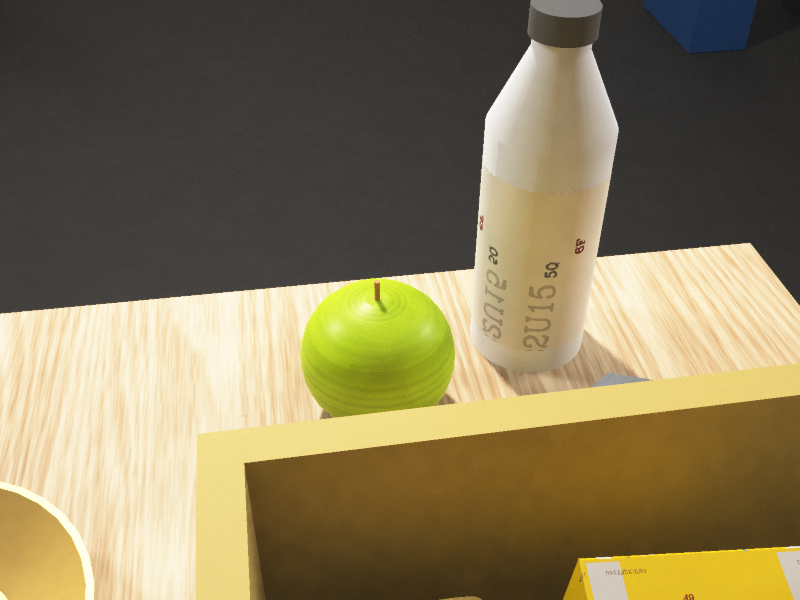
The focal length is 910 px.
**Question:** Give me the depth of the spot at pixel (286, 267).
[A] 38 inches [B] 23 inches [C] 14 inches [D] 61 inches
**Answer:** [D] 61 inches

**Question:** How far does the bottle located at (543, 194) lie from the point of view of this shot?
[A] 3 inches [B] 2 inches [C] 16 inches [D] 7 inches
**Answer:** [C] 16 inches

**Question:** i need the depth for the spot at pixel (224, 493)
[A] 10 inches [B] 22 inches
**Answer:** [A] 10 inches

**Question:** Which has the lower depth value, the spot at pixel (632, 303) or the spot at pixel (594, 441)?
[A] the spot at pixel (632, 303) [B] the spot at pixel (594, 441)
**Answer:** [B] the spot at pixel (594, 441)

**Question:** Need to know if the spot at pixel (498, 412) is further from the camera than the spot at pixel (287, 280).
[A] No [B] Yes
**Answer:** [A] No

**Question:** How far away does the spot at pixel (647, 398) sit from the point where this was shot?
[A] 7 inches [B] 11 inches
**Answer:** [B] 11 inches

